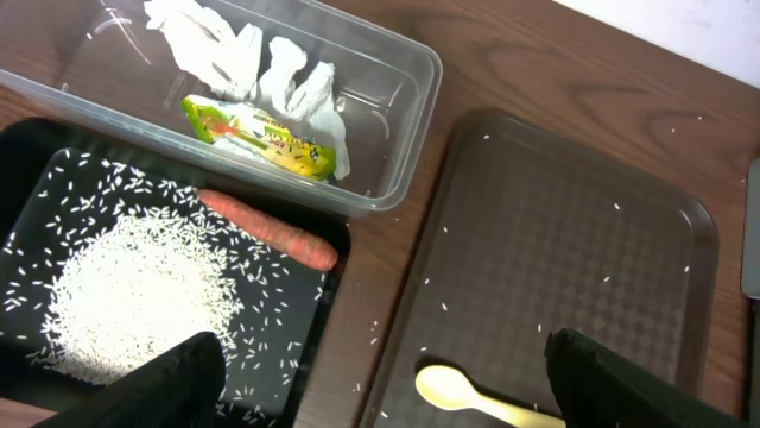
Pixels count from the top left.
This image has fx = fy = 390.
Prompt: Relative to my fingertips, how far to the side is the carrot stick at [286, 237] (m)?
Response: left by 0.078 m

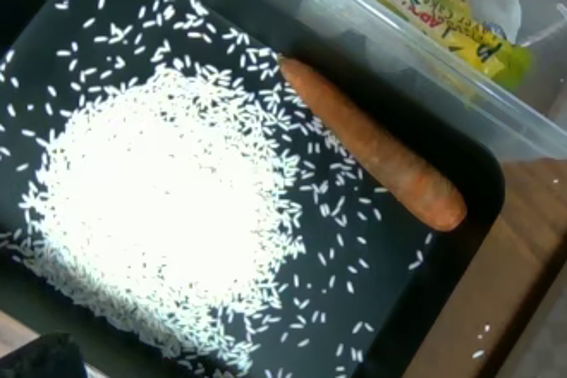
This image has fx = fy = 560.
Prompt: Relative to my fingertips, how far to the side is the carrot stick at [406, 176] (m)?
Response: right by 0.033 m

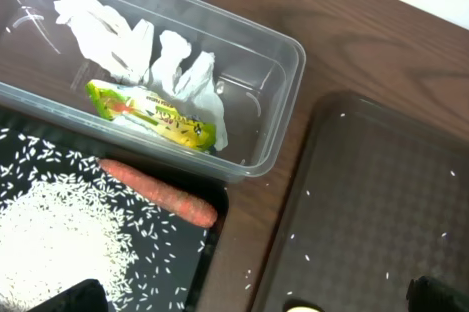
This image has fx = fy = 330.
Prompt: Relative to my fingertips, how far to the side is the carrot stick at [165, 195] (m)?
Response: left by 0.087 m

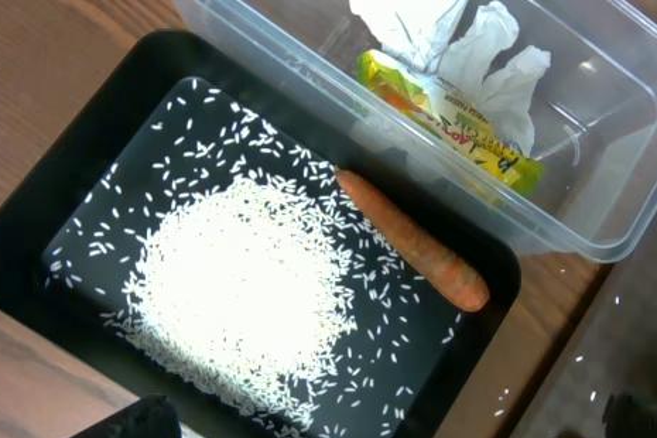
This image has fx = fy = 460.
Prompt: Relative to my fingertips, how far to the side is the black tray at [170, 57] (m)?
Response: left by 0.137 m

